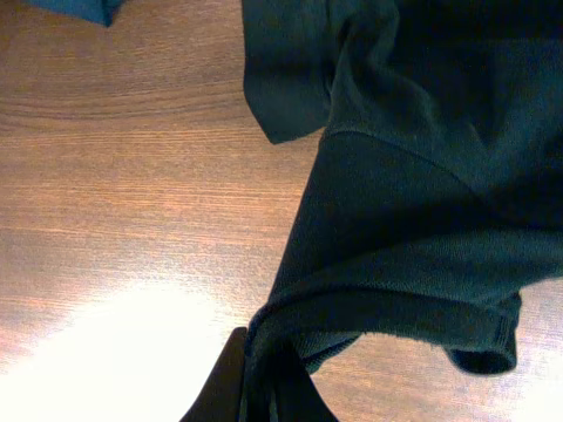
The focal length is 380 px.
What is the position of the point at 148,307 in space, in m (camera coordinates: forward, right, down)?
(0.345, -0.123, 0.089)

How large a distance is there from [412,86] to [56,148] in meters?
0.328

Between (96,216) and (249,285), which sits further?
(96,216)

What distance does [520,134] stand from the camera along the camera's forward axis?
22.7 centimetres

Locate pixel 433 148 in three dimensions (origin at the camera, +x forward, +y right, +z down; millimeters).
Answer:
(226, 89, -37)

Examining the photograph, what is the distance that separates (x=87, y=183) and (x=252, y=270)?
18.4cm

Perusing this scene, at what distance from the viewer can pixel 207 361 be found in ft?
1.084

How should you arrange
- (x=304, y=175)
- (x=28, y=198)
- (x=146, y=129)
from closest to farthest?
(x=304, y=175) < (x=146, y=129) < (x=28, y=198)

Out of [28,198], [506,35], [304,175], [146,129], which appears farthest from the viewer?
[28,198]

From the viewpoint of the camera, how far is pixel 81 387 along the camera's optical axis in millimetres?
372

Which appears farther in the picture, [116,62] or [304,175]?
[116,62]

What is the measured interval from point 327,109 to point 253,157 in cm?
7.0

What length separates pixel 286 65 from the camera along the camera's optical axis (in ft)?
0.947

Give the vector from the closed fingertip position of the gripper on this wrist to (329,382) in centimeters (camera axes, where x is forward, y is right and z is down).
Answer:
(20.6, 4.2, 10.2)

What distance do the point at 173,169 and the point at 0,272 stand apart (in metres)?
0.242

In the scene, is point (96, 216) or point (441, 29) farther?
point (96, 216)

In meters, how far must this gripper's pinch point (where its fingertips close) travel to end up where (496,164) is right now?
0.195

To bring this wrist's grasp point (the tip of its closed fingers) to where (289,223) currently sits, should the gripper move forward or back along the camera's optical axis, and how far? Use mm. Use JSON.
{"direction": "forward", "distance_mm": 208}

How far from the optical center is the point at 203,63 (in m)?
0.316

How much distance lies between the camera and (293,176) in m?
0.300

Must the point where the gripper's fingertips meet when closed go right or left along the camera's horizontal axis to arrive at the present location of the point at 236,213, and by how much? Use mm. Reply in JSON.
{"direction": "left", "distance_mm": 33}

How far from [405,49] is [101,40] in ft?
0.879

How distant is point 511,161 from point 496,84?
4.8 centimetres

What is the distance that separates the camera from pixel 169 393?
0.343 m

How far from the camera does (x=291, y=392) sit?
0.063m

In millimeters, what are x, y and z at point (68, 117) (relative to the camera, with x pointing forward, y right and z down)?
(358, -206, -90)

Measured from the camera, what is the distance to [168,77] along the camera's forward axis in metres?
0.326
